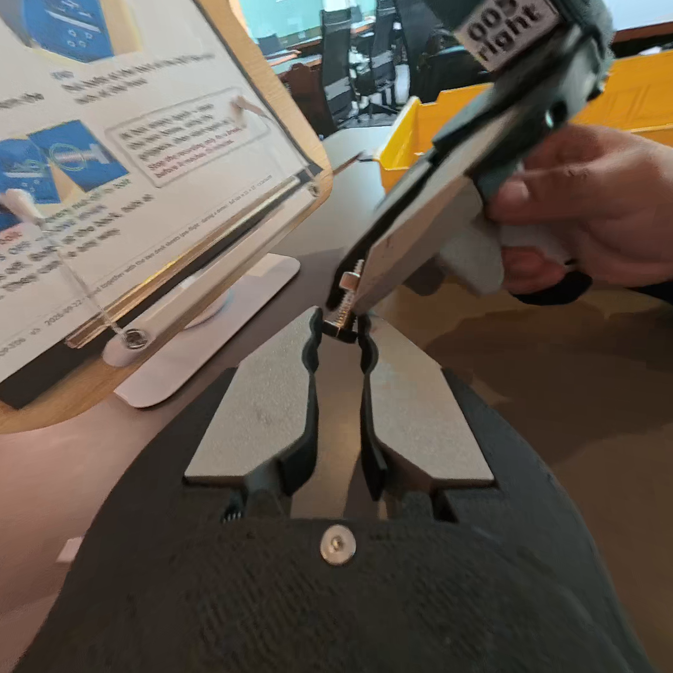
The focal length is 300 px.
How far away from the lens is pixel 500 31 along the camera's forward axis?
146mm

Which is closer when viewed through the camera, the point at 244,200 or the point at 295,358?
the point at 295,358

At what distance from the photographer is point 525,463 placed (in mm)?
66

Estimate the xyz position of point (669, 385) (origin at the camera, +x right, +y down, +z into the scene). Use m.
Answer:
(0.202, 0.030, 0.178)

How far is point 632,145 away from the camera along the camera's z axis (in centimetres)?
13.5

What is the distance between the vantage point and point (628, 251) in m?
0.152

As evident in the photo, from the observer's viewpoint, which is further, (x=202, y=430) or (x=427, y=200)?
(x=427, y=200)

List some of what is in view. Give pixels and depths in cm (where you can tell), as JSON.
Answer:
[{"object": "silver bolt", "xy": [345, 313], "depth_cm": 13.1}, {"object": "square silver nut", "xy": [349, 281], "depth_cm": 13.4}, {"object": "instruction sheet", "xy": [140, 155], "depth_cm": 19.7}, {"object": "yellow bin", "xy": [427, 144]}]

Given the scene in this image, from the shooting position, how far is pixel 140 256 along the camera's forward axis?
0.188 m

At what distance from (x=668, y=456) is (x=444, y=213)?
0.178 meters

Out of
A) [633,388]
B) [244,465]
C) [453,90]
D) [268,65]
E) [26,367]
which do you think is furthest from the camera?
[453,90]

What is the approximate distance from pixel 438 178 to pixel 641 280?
0.446 feet

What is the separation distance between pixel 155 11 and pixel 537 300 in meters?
0.337

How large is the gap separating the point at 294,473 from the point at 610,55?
0.780 ft

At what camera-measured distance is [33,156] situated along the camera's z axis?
164 mm

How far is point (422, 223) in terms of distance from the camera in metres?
0.113

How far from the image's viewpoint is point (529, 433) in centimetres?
17.6

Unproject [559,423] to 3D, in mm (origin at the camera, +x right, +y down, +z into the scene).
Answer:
(134, 52, 176)
